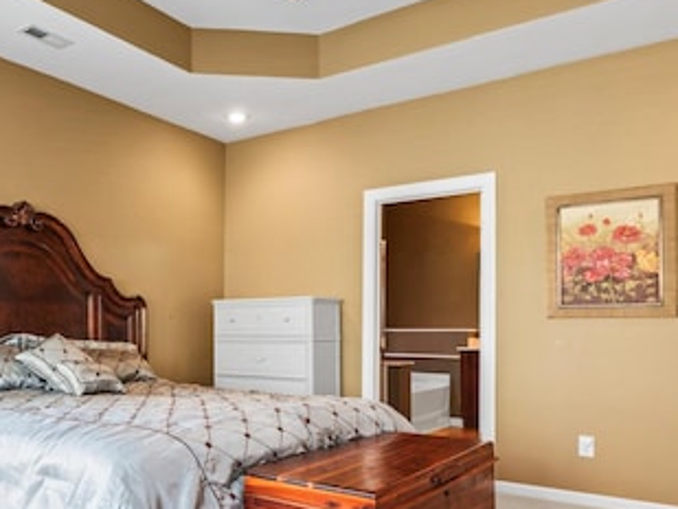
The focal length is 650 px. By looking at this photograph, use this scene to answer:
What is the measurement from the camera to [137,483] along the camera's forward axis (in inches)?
72.2

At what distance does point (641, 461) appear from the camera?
415 centimetres

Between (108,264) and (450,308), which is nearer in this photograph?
(108,264)

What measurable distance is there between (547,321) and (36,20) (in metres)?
3.58

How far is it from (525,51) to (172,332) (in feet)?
10.1

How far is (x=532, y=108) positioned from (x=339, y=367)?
7.19 feet

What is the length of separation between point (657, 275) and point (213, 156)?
342 cm

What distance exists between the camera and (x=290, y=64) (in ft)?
14.9

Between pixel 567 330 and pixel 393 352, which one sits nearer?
pixel 567 330

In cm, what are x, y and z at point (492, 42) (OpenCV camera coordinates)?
(83, -119, 421)

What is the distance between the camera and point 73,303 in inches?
163

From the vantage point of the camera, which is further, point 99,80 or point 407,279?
point 407,279

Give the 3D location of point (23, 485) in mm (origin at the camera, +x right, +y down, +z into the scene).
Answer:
(-1111, 816, 2056)

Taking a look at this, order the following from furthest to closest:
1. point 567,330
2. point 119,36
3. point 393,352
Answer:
point 393,352 > point 567,330 > point 119,36

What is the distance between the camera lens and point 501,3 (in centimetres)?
407

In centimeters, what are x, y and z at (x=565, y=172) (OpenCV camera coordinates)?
(136, -48, 458)

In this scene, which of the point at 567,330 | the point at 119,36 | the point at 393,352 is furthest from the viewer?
the point at 393,352

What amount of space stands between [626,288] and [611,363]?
1.49ft

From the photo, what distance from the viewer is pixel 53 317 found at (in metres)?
3.97

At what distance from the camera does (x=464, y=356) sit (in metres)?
6.57

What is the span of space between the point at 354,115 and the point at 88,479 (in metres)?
3.95

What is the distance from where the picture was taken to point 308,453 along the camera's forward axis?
252cm

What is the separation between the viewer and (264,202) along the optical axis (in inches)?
221
